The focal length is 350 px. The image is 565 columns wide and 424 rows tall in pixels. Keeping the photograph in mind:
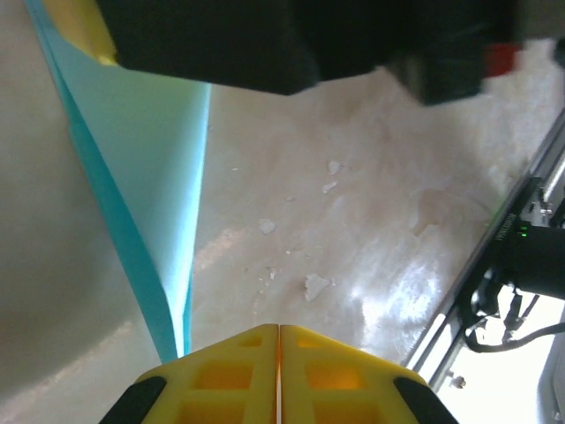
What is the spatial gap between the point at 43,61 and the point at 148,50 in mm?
50

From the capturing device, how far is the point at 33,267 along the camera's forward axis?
93 mm

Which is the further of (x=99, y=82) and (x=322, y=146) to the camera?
(x=322, y=146)

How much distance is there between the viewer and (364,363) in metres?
0.070

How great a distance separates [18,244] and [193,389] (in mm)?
65

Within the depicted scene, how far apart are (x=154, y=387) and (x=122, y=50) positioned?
0.061 m

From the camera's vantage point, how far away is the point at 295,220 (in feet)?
0.505

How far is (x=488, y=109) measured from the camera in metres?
0.281

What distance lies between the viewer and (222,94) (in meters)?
0.125

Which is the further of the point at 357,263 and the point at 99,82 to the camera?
the point at 357,263

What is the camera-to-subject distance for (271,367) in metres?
0.069

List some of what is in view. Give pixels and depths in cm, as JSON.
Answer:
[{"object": "sheet", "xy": [132, 177], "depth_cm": 10.7}]

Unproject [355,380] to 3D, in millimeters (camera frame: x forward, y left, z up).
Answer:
(71, -16, -34)

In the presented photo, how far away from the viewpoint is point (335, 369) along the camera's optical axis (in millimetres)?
73

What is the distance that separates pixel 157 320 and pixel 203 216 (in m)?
0.038

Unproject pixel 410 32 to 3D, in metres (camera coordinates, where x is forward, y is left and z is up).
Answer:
(0.049, -0.019, 0.026)

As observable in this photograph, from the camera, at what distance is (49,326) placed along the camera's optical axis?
0.318ft

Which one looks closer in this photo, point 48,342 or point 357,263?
point 48,342
